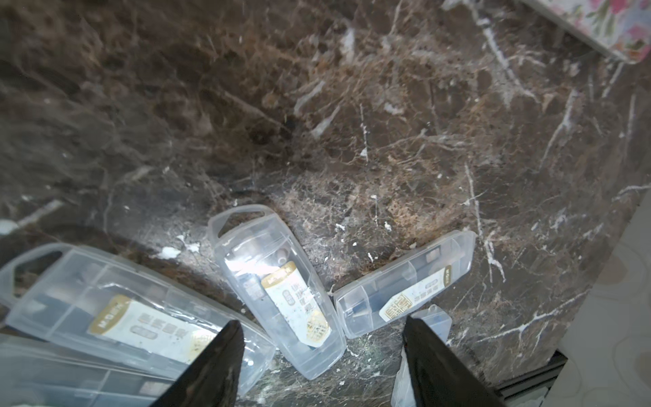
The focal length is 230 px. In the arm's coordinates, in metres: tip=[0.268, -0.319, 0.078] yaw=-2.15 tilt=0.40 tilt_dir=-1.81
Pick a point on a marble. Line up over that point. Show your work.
Marble: pixel (405, 120)
Spot straight below the gripper: (292, 266)
Offset right in the image: about 0.086 m
Offset up in the image: about 0.077 m
Image right, in the arm's axes = (cos(yaw), sin(yaw)) = (cos(-2.15), sin(-2.15)) = (-0.547, -0.837)
Image up, in the arm's axes = (-sin(yaw), cos(yaw)) = (0.837, -0.547)
Move = offset right * image right + offset up * image up = 0.086 * (-0.547, -0.837) + 0.077 * (0.837, -0.547) = (0.017, -0.114) m
Goal = tip + move = (0.268, -0.319) + (0.017, -0.114) = (0.285, -0.433) m
Length of the move = sqrt(0.017^2 + (-0.114)^2) = 0.115 m
Lined up to begin with (within 0.02 m)? 0.115 >= 0.02, so no
